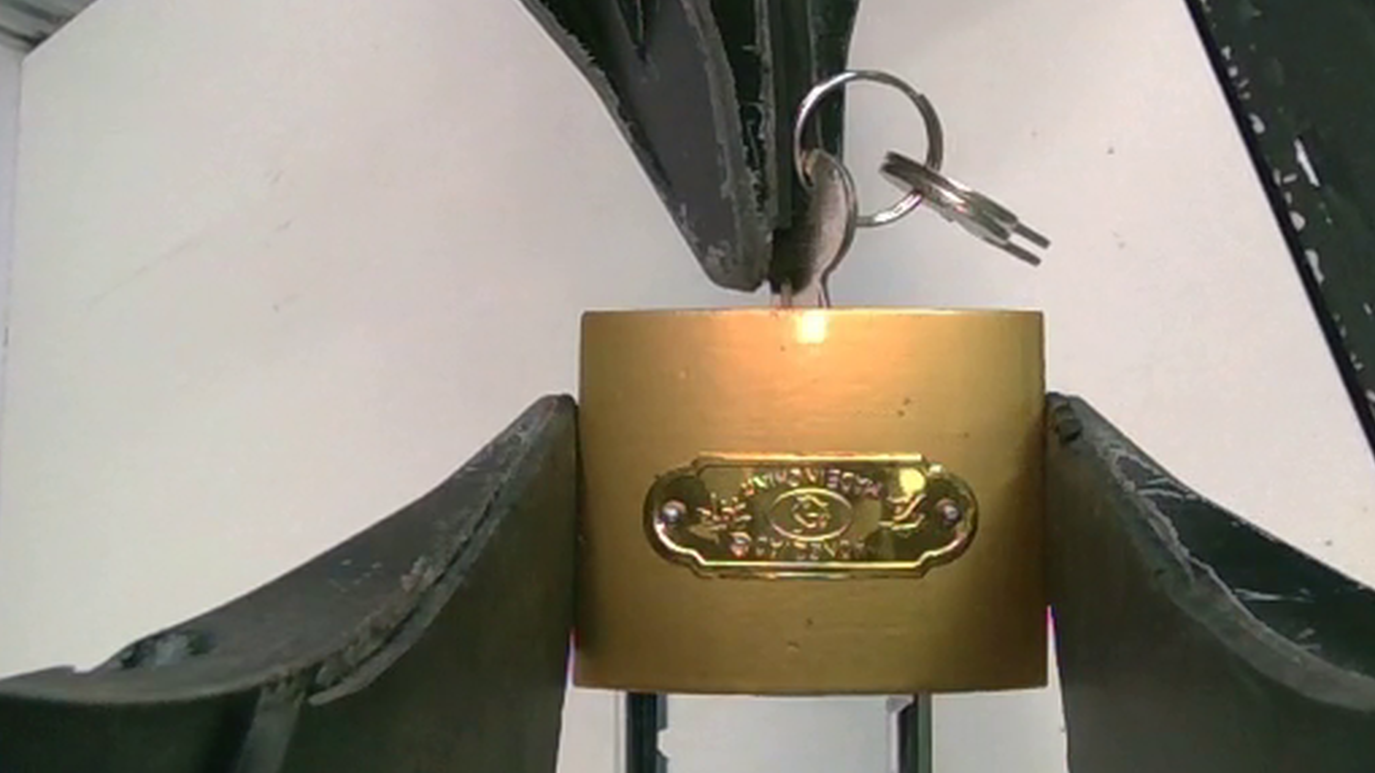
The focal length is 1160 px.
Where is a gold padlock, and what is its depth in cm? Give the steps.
Pixel: (811, 514)
Edges: (810, 309), (810, 693)
Apparent size = 693 - 309 = 384 px
Real size ~ 4.4 cm
Distance = focal length * real size / apparent size = 1160 * 4.4 / 384 = 13.3 cm
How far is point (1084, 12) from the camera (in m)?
0.398
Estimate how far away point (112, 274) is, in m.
0.666
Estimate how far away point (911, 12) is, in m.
0.434
